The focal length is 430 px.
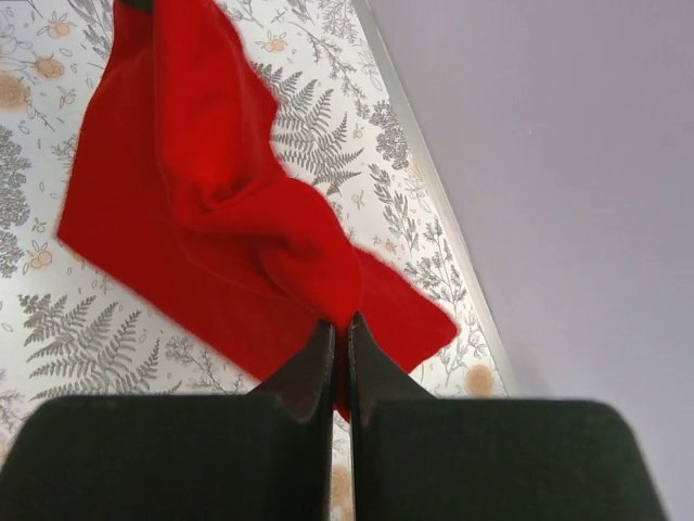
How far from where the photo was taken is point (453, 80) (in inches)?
17.13

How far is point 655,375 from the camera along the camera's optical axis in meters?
0.365

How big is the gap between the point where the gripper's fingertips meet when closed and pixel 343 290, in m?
0.018

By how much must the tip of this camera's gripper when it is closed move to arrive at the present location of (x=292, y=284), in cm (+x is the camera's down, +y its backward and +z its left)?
(-1.3, 1.2, 1.6)

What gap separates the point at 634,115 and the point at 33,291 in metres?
0.479

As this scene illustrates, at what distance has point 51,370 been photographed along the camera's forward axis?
13.44 inches

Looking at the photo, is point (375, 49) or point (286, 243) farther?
point (375, 49)

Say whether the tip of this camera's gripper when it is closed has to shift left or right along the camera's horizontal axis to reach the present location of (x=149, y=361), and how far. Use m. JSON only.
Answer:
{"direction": "left", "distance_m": 0.171}

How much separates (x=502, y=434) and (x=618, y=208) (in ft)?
1.219

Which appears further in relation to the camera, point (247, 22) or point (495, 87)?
point (247, 22)

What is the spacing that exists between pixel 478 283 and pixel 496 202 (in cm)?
10.8

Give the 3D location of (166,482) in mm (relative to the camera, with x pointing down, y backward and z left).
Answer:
(15, -30, 13)

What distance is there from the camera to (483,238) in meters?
0.487

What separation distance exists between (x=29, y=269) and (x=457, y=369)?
1.396 feet

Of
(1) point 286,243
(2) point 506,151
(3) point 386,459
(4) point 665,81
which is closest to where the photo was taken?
(3) point 386,459

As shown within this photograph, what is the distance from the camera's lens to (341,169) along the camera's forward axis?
1.499ft

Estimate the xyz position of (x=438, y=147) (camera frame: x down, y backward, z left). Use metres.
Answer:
(-0.137, -0.494, -0.106)

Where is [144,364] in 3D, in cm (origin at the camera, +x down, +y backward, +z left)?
(8.6, -36.7, 17.6)

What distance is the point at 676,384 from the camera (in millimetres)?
352

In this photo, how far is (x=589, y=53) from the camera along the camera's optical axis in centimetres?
31.0

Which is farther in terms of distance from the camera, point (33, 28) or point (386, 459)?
point (33, 28)

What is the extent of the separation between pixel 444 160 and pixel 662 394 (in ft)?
1.024

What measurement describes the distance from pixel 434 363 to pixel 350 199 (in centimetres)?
20.3

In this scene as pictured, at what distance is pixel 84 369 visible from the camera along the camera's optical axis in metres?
0.350

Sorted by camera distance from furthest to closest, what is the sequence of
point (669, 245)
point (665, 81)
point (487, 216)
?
1. point (487, 216)
2. point (669, 245)
3. point (665, 81)

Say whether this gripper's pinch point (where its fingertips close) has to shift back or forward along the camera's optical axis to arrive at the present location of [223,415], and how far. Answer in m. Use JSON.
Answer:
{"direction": "back", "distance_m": 0.116}

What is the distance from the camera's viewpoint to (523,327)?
485mm
